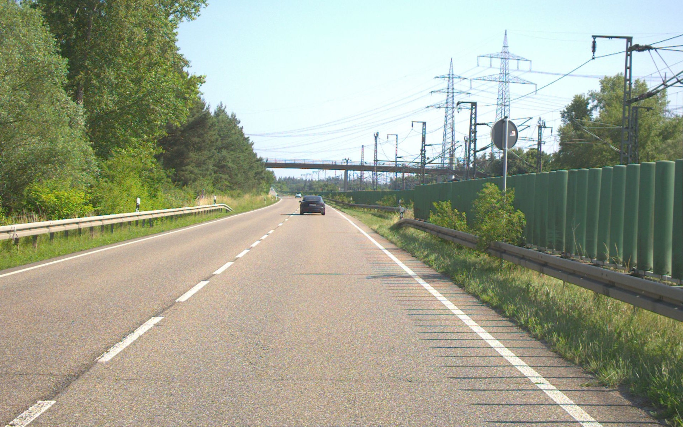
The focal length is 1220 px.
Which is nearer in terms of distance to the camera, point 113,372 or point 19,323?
point 113,372

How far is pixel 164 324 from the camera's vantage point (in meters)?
14.0

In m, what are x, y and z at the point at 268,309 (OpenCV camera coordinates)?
(-0.92, 1.31, 15.96)

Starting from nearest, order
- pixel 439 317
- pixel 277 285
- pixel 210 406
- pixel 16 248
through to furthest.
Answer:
pixel 210 406, pixel 439 317, pixel 277 285, pixel 16 248

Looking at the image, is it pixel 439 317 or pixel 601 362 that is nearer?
pixel 601 362

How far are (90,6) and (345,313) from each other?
51.6 meters

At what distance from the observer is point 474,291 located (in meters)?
19.3

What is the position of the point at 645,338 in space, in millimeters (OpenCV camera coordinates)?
(2991, 1252, 11914)

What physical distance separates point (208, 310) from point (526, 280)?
6068mm

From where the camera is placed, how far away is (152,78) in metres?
70.1

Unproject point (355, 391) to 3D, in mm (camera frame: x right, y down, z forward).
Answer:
(123, 1393, 9371)

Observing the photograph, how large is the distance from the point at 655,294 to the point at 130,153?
5664 cm

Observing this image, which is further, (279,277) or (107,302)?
(279,277)

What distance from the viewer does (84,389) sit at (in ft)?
30.7

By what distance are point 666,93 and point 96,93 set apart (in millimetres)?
31765

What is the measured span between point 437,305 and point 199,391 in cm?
790

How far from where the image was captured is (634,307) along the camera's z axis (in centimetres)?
1436

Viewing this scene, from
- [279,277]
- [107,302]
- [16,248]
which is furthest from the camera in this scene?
[16,248]

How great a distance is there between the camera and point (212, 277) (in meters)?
21.8

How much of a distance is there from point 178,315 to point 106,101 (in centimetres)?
5220

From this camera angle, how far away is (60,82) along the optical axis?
168 feet

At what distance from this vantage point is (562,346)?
1241cm

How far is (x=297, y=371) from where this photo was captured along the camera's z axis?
1050 cm
